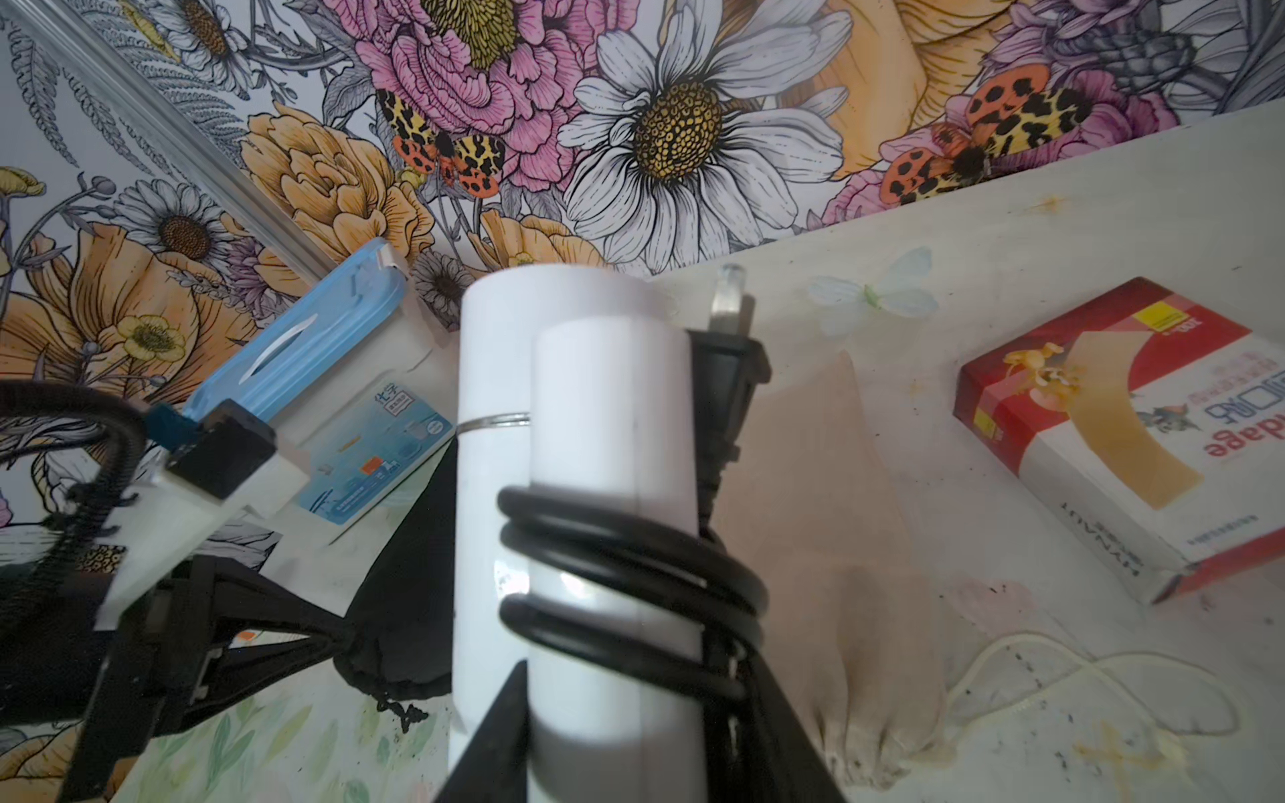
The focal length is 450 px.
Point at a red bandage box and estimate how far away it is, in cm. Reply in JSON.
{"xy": [1126, 405], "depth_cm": 22.8}
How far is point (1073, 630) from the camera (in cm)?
22.2
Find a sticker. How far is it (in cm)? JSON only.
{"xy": [390, 430], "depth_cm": 52.1}
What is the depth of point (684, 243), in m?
0.58
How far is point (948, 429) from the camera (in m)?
0.30
